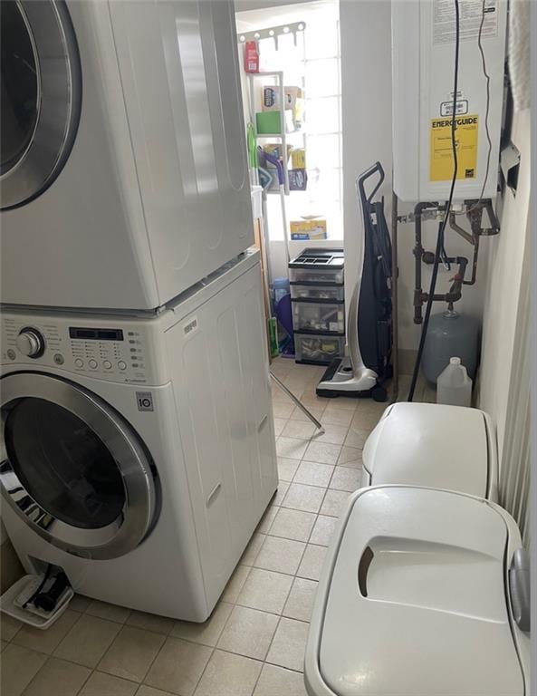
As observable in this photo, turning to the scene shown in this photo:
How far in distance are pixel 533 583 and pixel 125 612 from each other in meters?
1.51

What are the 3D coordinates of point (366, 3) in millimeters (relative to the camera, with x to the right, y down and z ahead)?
(442, -1556, 2359)

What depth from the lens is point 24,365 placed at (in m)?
1.34

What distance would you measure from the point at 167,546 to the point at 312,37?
2.93 metres

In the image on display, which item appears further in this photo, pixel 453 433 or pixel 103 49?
pixel 453 433

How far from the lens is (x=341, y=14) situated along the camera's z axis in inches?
94.2

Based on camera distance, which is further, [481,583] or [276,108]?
[276,108]

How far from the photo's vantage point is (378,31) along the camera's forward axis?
7.81ft

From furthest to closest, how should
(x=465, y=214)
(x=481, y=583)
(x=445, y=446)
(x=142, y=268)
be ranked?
(x=465, y=214) > (x=445, y=446) > (x=142, y=268) > (x=481, y=583)

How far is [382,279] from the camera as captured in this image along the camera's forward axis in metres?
2.60

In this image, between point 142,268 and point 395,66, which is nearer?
point 142,268

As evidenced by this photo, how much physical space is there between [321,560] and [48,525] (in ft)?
2.92

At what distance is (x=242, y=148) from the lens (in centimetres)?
160

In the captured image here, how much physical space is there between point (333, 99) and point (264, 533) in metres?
2.57

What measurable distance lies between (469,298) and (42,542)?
220cm

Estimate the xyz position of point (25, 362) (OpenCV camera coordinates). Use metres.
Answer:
(-0.62, 0.04, 1.34)

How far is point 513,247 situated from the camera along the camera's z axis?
1.45m

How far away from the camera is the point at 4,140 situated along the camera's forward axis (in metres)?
1.14

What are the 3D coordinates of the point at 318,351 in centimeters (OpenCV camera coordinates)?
(30, 2, 318)

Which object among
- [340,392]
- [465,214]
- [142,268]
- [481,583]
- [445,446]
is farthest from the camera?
[340,392]

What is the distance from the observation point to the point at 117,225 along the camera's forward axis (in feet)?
3.65

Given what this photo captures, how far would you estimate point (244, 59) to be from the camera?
2949 mm

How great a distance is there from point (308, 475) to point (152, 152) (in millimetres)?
1505
